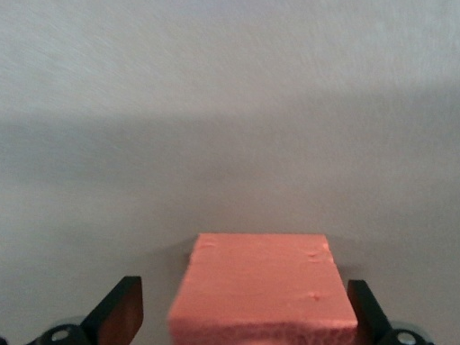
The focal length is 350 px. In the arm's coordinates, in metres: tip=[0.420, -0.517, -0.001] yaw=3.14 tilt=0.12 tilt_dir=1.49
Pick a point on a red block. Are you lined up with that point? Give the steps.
Red block: at (263, 302)
Where the gripper would land: (246, 288)
Offset right in the picture ≈ 0.010 m
Offset up in the picture ≈ 0.024 m, after correcting for the viewing angle (in raw pixels, the point is below the landing spot)
Picture right, in the arm's axes = (cos(yaw), sin(yaw)) = (cos(3.14), sin(3.14)) = (-1.000, 0.002)
Picture up, in the arm's axes = (-sin(yaw), cos(yaw)) = (-0.002, -1.000)
Move = offset right * picture right + offset up * picture up = 0.010 * (-1.000, 0.002) + 0.024 * (-0.002, -1.000) = (-0.010, -0.024) m
Target = tip + move = (0.420, -0.517) + (-0.010, -0.024) = (0.410, -0.541) m
Length of the move = sqrt((-0.010)^2 + (-0.024)^2) = 0.026 m
Lined up (within 0.02 m)? 0.026 >= 0.02, so no
